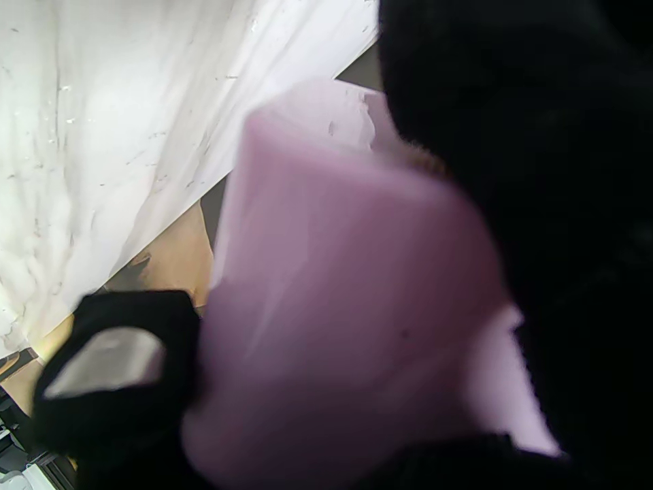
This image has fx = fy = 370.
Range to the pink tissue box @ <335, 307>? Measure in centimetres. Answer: 6.4
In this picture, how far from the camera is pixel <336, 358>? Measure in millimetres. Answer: 66
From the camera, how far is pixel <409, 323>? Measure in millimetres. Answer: 66
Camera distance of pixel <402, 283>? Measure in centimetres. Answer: 6.4
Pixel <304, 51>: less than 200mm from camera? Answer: No
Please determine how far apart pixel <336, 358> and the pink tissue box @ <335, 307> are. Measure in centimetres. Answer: 1.0
